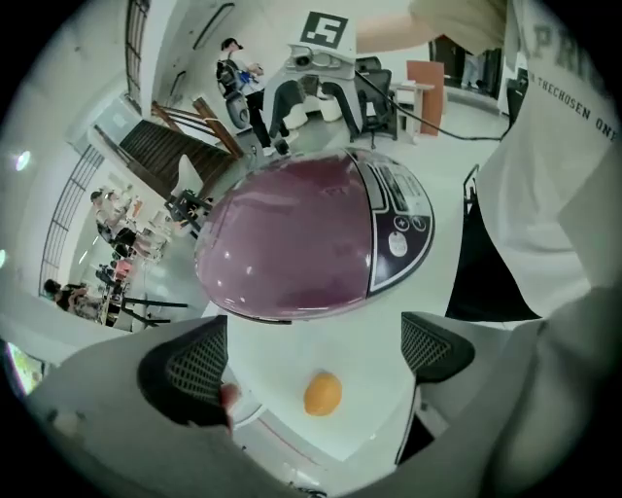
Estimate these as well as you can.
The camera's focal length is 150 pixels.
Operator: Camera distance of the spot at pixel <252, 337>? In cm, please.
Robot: 33.7
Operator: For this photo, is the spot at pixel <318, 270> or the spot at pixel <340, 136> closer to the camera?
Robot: spot at pixel <318, 270>
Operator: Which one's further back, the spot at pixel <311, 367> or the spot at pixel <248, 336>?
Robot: spot at pixel <248, 336>
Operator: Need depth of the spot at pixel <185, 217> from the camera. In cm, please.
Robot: 78.5
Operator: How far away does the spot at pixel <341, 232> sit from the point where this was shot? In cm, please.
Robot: 12.5
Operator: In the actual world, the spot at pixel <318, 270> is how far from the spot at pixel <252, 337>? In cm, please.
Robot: 35.7
